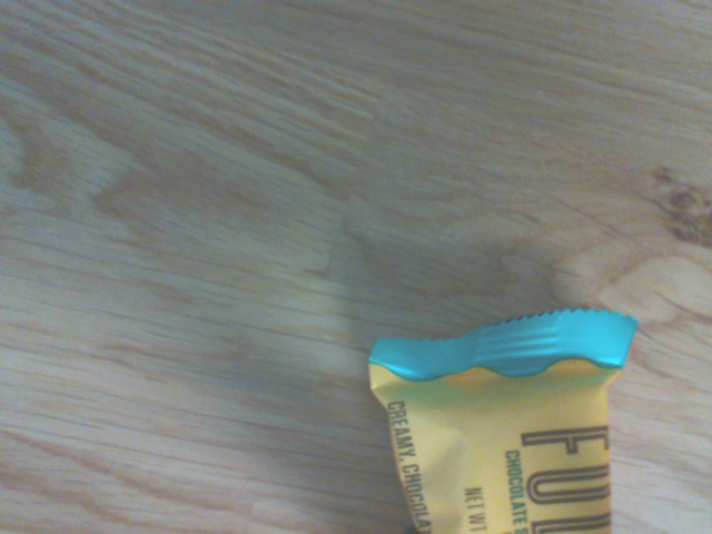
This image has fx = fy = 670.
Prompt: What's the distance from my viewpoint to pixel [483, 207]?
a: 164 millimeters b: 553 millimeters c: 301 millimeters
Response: a

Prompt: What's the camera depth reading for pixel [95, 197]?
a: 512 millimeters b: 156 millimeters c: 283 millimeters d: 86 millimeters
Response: b

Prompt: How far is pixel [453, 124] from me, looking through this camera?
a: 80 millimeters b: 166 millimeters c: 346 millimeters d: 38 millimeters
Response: b

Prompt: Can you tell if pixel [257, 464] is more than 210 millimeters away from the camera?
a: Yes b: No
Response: b

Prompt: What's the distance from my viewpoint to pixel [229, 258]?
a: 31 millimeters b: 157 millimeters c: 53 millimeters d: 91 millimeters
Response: b

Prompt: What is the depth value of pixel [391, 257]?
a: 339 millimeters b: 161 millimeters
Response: b

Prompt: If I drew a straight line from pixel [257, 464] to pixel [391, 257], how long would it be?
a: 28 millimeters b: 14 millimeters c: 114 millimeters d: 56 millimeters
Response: d

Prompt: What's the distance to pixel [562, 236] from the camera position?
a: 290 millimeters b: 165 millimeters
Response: b

